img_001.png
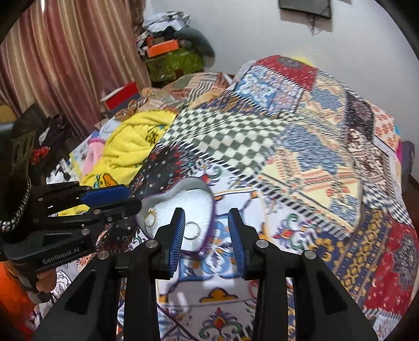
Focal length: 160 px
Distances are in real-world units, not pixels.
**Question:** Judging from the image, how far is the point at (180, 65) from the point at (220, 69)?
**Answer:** The 3D distance between the point at (180, 65) and the point at (220, 69) comes to 42.9 cm.

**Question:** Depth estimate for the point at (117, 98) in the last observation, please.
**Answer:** The point at (117, 98) in the last observation lies at roughly 91.7 cm from the camera.

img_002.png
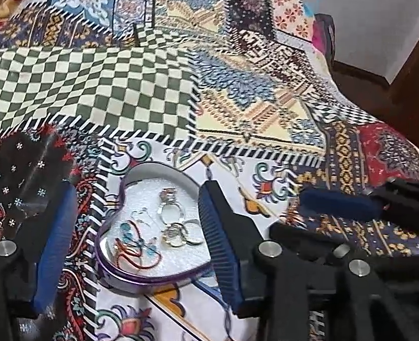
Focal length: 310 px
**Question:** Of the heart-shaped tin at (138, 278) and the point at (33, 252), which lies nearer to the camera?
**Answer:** Out of the heart-shaped tin at (138, 278) and the point at (33, 252), closest to the camera is the point at (33, 252).

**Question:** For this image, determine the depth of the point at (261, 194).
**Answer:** The distance between the lens and the point at (261, 194) is 31.6 cm.

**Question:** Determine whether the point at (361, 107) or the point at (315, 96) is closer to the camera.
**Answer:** Measured from the camera, the closer of the point at (361, 107) and the point at (315, 96) is the point at (315, 96).

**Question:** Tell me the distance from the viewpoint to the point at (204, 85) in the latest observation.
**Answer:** Relative to the camera, the point at (204, 85) in the latest observation sits at a depth of 33.6 cm.

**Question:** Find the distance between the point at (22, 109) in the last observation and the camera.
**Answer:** The point at (22, 109) in the last observation lies at roughly 26.3 cm from the camera.

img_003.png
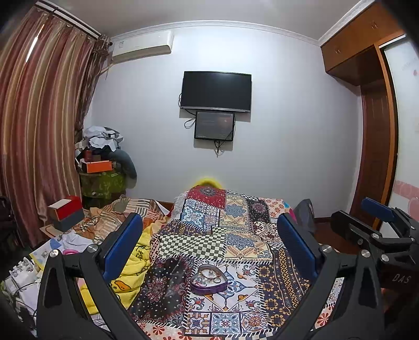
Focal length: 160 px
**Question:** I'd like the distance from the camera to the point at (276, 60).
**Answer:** The distance between the camera and the point at (276, 60) comes out to 145.6 cm.

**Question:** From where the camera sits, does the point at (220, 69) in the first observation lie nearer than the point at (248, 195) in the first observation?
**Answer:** no

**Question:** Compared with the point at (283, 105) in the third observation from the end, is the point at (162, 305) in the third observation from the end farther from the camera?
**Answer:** no

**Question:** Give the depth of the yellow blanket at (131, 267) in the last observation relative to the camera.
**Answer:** The depth of the yellow blanket at (131, 267) in the last observation is 44.1 cm.

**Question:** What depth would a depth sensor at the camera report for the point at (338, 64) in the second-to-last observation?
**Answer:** The distance between the camera and the point at (338, 64) in the second-to-last observation comes out to 193.1 cm.

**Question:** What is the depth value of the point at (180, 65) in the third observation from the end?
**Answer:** The z-distance from the camera to the point at (180, 65) in the third observation from the end is 123.6 cm.

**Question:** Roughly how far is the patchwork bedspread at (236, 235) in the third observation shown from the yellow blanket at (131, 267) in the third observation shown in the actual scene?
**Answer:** The segment joining the patchwork bedspread at (236, 235) in the third observation shown and the yellow blanket at (131, 267) in the third observation shown has a length of 42.6 cm.

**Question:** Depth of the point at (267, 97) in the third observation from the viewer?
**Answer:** The point at (267, 97) in the third observation is at a depth of 154.6 cm.

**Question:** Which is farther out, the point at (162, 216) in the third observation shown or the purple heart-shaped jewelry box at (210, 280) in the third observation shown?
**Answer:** Of the pair the point at (162, 216) in the third observation shown and the purple heart-shaped jewelry box at (210, 280) in the third observation shown, the one farther out is the point at (162, 216) in the third observation shown.

